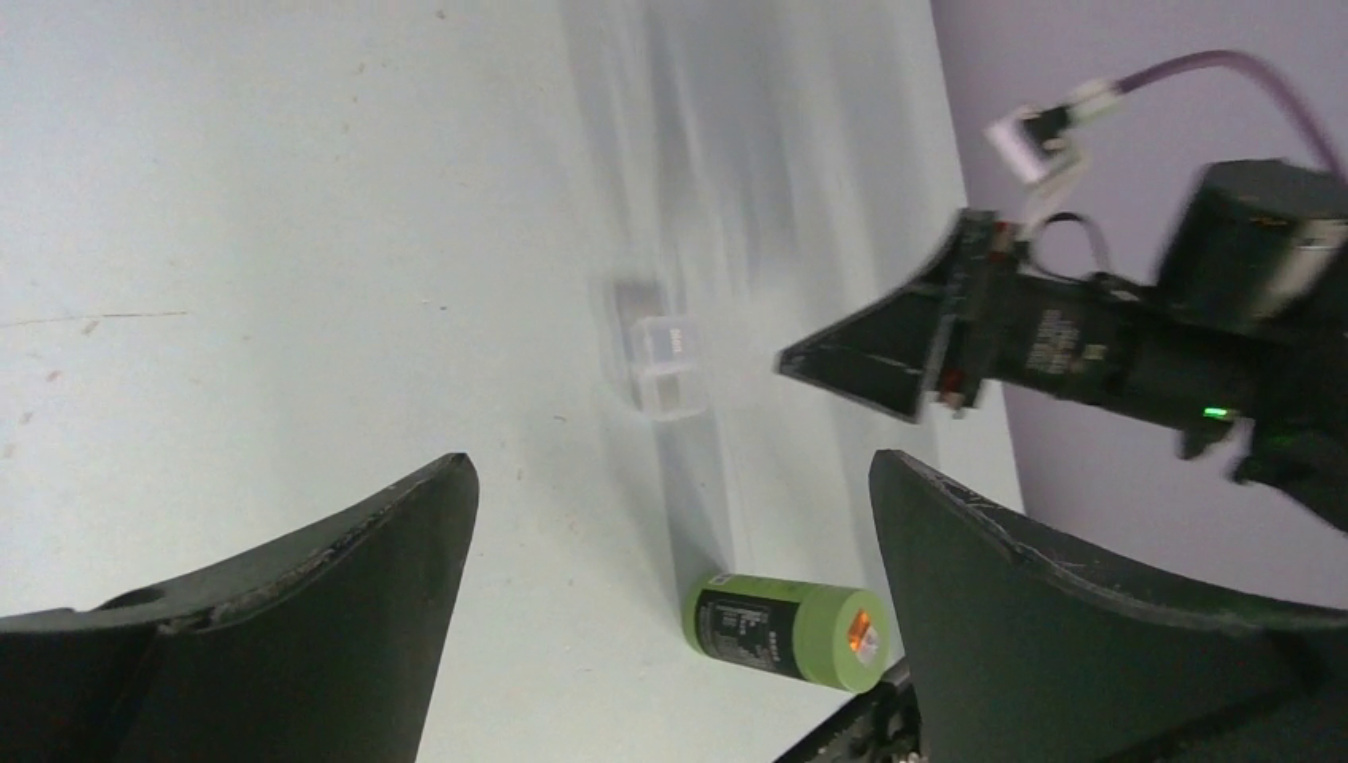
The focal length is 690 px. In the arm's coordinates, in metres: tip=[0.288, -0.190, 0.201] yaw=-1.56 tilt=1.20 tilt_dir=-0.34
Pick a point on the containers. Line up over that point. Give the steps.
Containers: pixel (665, 363)
Spot straight below the gripper: (375, 494)
Offset right in the picture: about 0.155 m
Offset up in the picture: about 0.079 m
Picture right, in the arm's axes = (cos(yaw), sin(yaw)) = (cos(-1.56), sin(-1.56)) = (0.011, -1.000)
Picture up, in the arm's axes = (-sin(yaw), cos(yaw)) = (1.000, 0.011)
Move = offset right * picture right + offset up * picture up = 0.155 * (0.011, -1.000) + 0.079 * (1.000, 0.011) = (0.081, -0.154) m
Target = tip + move = (0.288, -0.190) + (0.081, -0.154) = (0.369, -0.344) m
Length of the move = sqrt(0.081^2 + (-0.154)^2) = 0.174 m
Lined up to begin with (within 0.02 m)? 0.174 >= 0.02, so no
